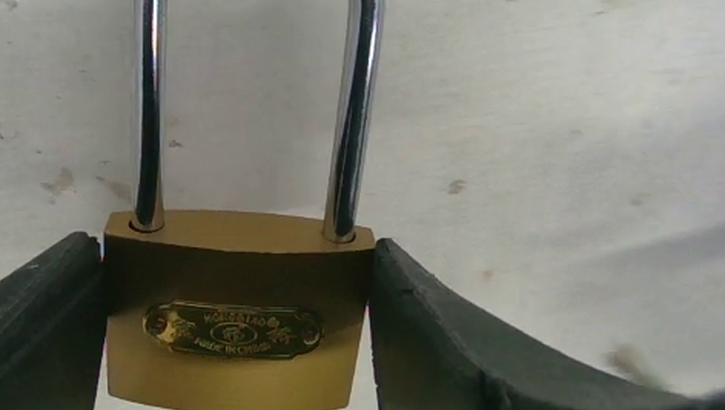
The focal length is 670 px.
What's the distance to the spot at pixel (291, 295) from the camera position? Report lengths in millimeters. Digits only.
135
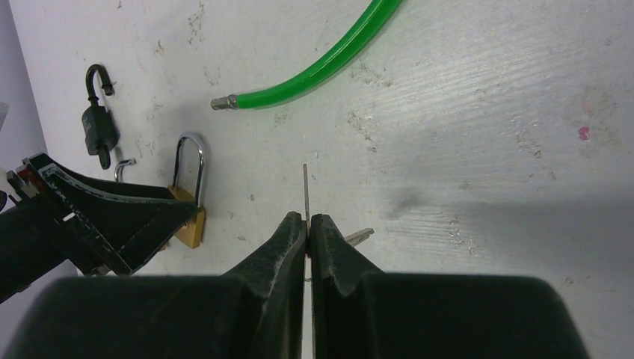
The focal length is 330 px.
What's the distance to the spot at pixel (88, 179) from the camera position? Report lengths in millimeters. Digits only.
318
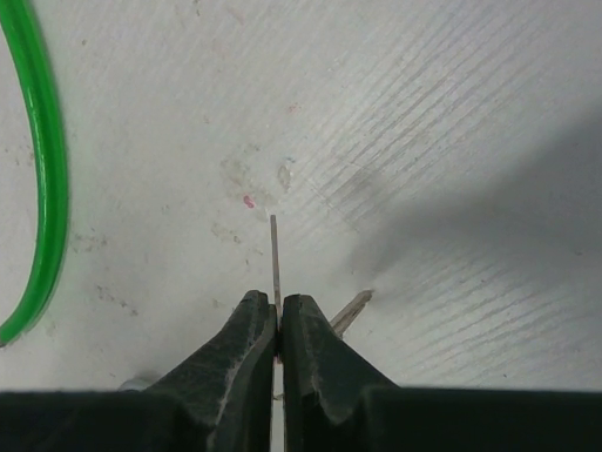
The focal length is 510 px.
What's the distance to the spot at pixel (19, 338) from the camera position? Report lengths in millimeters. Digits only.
317
